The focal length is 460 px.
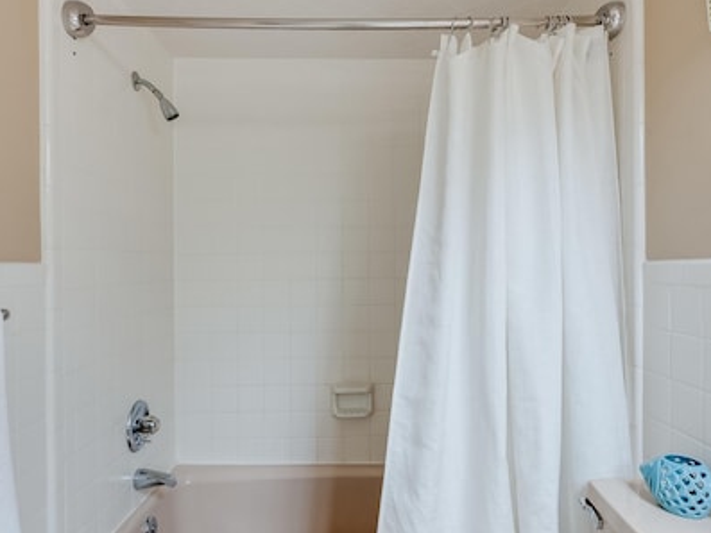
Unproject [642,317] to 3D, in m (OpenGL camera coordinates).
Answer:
(0.71, -0.12, -1.11)

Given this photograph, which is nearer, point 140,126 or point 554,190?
point 554,190

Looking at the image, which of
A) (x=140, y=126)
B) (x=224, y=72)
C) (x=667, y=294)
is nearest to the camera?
(x=667, y=294)

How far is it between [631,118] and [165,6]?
1.45 meters

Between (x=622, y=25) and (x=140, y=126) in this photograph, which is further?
(x=140, y=126)

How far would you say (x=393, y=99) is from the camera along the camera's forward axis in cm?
195

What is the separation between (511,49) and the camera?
3.71 ft

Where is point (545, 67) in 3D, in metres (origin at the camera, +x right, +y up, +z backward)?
(0.48, 0.50, -1.13)

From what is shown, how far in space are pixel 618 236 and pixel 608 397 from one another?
40 cm

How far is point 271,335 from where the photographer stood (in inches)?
78.3

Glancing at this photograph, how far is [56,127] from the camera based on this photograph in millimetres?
1157

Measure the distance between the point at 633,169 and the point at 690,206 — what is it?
8.1 inches

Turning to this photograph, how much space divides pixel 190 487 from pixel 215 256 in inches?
36.8

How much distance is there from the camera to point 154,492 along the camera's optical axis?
66.8 inches

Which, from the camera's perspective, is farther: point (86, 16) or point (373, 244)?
point (373, 244)

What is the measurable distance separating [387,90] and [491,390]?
4.48 ft

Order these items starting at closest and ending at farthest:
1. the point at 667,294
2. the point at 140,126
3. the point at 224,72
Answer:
the point at 667,294, the point at 140,126, the point at 224,72

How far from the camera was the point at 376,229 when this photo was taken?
1987 mm

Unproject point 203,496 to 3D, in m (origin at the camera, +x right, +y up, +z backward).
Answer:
(-0.61, -0.92, -1.86)

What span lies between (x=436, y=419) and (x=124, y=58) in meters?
1.48

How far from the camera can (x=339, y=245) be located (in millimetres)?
1984

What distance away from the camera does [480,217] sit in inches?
44.6

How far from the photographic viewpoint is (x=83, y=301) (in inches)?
50.6
